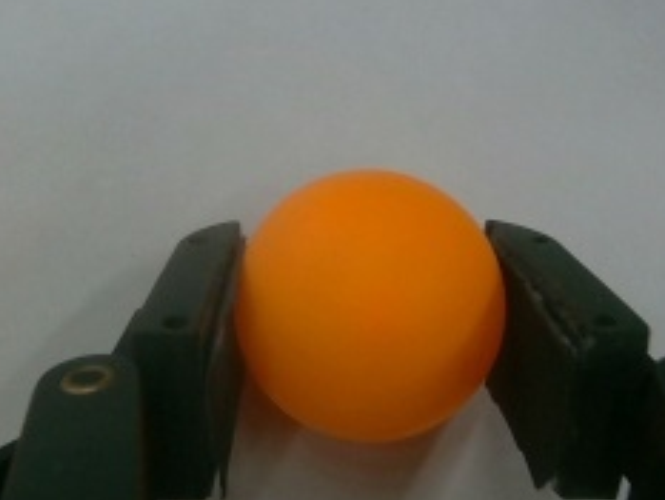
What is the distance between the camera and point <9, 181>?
Roughly 4.7 in.
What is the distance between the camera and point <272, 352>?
Roughly 3.0 in.
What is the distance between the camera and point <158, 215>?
Roughly 4.7 in.
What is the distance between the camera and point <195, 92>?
Roughly 5.4 in.
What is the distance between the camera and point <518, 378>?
Roughly 3.3 in.
